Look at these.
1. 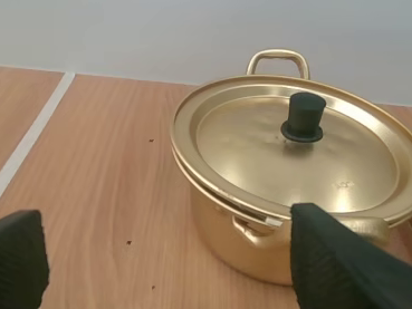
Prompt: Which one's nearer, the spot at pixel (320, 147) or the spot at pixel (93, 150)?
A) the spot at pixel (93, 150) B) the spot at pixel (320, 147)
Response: B) the spot at pixel (320, 147)

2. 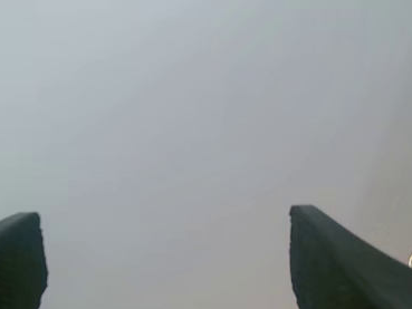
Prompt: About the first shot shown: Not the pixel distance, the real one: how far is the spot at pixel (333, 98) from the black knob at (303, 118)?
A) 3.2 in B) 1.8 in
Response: A) 3.2 in

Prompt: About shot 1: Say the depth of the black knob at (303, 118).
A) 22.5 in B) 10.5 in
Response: B) 10.5 in

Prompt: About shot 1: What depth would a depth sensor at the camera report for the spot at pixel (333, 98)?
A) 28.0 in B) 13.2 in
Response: B) 13.2 in

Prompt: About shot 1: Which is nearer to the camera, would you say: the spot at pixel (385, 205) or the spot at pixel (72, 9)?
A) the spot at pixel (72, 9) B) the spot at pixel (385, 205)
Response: B) the spot at pixel (385, 205)

